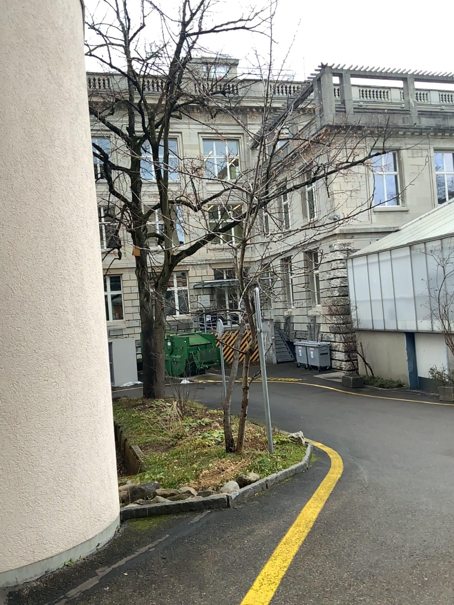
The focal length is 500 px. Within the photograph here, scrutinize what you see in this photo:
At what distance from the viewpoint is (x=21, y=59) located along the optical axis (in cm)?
343

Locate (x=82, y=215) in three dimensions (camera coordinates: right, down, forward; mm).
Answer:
(-1106, -625, 3889)

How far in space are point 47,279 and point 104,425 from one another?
4.08 feet

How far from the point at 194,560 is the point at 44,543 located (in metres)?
0.99

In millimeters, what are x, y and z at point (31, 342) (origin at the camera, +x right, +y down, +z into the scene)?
(-1283, 308, 3307)

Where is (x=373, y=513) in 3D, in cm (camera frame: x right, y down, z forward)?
(120, 176, 408)

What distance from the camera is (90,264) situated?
4.01m

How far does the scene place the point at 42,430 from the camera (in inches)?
131

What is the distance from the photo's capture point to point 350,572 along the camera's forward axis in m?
3.14

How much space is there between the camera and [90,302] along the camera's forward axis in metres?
3.98

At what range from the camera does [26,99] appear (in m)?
3.43

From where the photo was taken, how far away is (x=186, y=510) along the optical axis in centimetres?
447

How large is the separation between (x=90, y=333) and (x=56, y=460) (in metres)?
0.98

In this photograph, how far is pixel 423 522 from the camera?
12.7ft

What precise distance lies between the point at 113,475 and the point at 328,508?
1811 millimetres

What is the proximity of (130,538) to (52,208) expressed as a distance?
8.29ft

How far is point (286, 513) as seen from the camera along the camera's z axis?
4223mm
